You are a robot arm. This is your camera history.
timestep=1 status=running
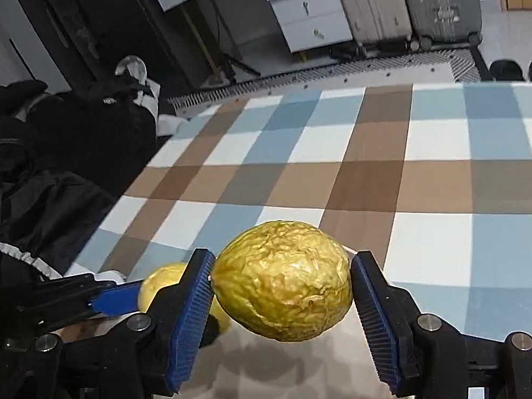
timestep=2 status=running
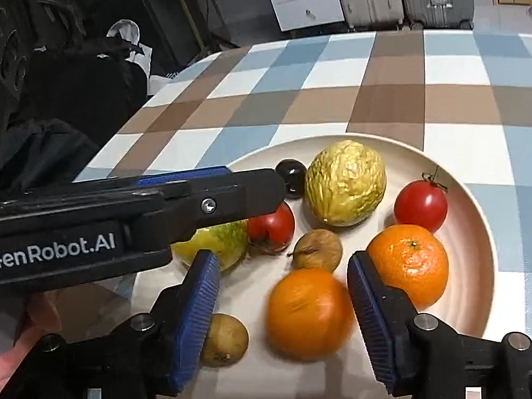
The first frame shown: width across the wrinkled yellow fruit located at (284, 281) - 5 cm
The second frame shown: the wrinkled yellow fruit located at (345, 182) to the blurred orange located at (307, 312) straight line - 7 cm
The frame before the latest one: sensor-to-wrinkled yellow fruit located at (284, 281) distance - 10 cm
